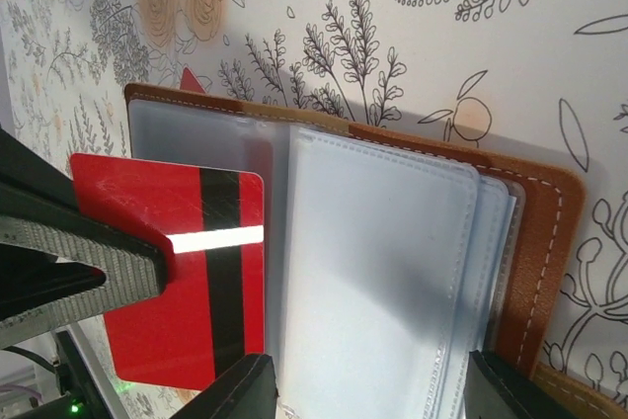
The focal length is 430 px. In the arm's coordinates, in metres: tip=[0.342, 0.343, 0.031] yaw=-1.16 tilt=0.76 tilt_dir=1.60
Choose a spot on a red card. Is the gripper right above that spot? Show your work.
Red card: at (189, 208)
Where the gripper would land: (410, 354)
Error right in the image: about -0.062 m
Error up in the image: about 0.033 m
Image right, in the arm's axes = (cos(yaw), sin(yaw)) = (cos(-1.16), sin(-1.16)) = (0.399, -0.917)
Image up, in the arm's axes = (-sin(yaw), cos(yaw)) = (0.917, 0.399)
Move = error right * image right + error up * image up = -0.062 * (0.399, -0.917) + 0.033 * (0.917, 0.399) = (0.006, 0.070) m
New position = tip + move = (0.342, 0.343) + (0.006, 0.070) = (0.348, 0.413) m
Length of the move = sqrt(0.006^2 + 0.070^2) = 0.070 m
Lined up (within 0.02 m)? 0.070 >= 0.02, so no
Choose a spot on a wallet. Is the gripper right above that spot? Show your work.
Wallet: at (378, 255)
Where the gripper would land: (410, 354)
Error right in the image: about -0.008 m
Error up in the image: about 0.023 m
Image right, in the arm's axes = (cos(yaw), sin(yaw)) = (cos(-1.16), sin(-1.16)) = (0.399, -0.917)
Image up, in the arm's axes = (-sin(yaw), cos(yaw)) = (0.917, 0.399)
Move = error right * image right + error up * image up = -0.008 * (0.399, -0.917) + 0.023 * (0.917, 0.399) = (0.018, 0.017) m
New position = tip + move = (0.342, 0.343) + (0.018, 0.017) = (0.360, 0.360) m
Length of the move = sqrt(0.018^2 + 0.017^2) = 0.025 m
Lined up (within 0.02 m)? 0.025 >= 0.02, so no
